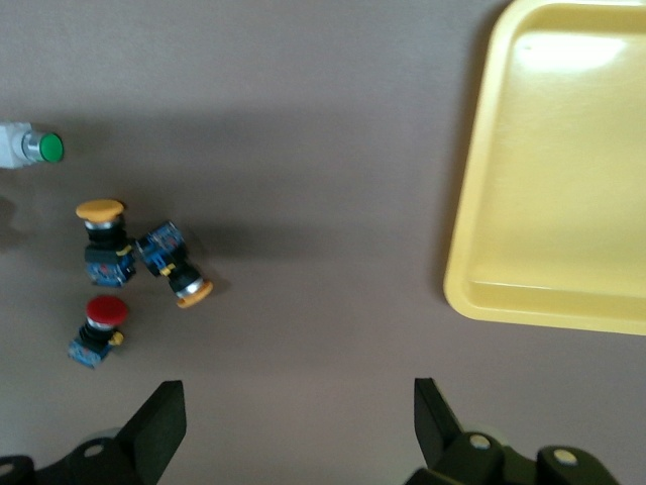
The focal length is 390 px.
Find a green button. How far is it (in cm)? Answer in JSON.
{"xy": [50, 146], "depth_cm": 34.3}
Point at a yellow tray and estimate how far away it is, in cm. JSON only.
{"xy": [548, 248], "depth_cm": 35.5}
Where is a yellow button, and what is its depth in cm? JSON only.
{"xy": [97, 211], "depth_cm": 34.7}
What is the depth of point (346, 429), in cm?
46.0
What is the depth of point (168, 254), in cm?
35.4
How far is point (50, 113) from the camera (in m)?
0.35
